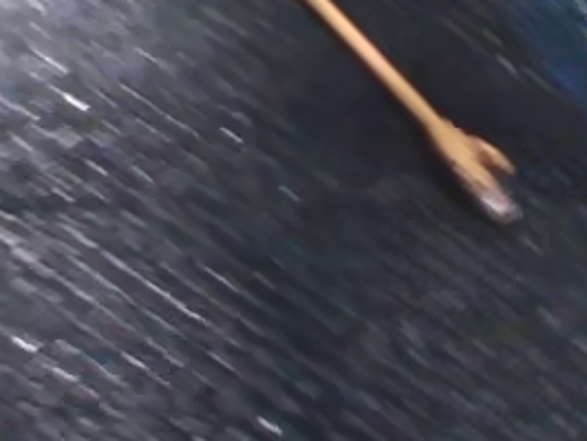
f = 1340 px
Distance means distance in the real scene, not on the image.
From the point at (x=415, y=386) to the point at (x=1, y=349) it is 0.124 metres.
Along the camera's viewing axis, the small plug at (x=484, y=173) is 0.464 metres out.
The distance between the lens and the point at (x=431, y=325) is 0.419 metres.
The Euclidean distance from the point at (x=316, y=1) to the small plug at (x=484, y=173) measures 0.104 metres.
Relative to the camera, the point at (x=329, y=404) sits at a depth of 0.394 metres.
From the viewpoint of this photo, the point at (x=281, y=203) is 0.448 metres away.
From the viewpoint of this photo, the point at (x=438, y=378) is 0.405 metres away.
